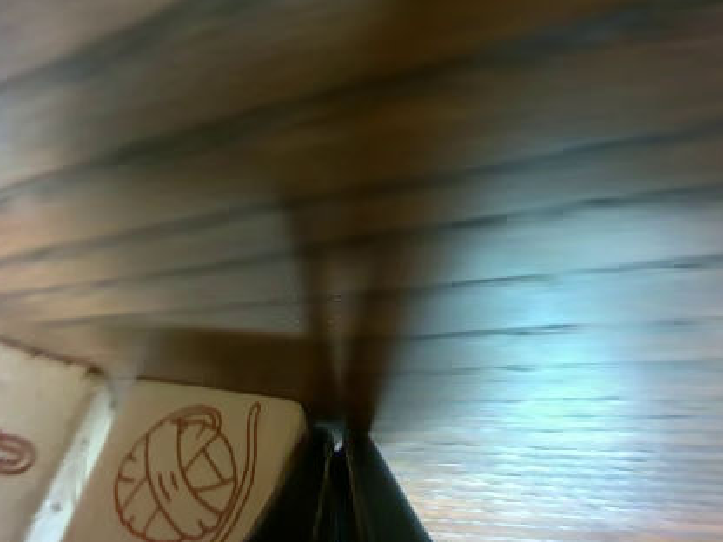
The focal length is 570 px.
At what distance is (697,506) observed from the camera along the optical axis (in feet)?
0.311

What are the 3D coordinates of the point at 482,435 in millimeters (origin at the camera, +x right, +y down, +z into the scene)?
(18, 25, 87)

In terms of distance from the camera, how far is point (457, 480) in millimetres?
103

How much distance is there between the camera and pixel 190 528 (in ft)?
0.259

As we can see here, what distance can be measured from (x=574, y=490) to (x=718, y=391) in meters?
0.038

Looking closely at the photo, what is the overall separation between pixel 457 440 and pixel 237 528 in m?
0.036

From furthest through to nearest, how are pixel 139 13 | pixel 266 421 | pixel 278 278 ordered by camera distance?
1. pixel 266 421
2. pixel 278 278
3. pixel 139 13

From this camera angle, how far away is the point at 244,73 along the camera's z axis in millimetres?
44

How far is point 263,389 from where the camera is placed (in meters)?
0.088

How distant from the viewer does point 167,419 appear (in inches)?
3.45

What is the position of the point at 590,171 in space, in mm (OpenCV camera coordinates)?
(19, -8, 47)

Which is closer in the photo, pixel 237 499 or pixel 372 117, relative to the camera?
pixel 372 117

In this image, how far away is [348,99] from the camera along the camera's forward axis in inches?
1.76

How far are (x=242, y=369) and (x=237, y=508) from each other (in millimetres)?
19

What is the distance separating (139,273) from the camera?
6.8cm

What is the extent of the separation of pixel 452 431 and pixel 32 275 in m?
0.064

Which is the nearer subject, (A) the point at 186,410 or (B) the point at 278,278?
(B) the point at 278,278

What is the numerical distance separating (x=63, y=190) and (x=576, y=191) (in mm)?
51

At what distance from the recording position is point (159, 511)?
0.080m

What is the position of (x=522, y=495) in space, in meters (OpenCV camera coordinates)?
(0.029, 0.040, 0.104)

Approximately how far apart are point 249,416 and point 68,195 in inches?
1.73

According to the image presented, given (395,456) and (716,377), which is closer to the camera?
(716,377)

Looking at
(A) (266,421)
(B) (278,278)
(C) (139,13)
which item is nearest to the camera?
(C) (139,13)
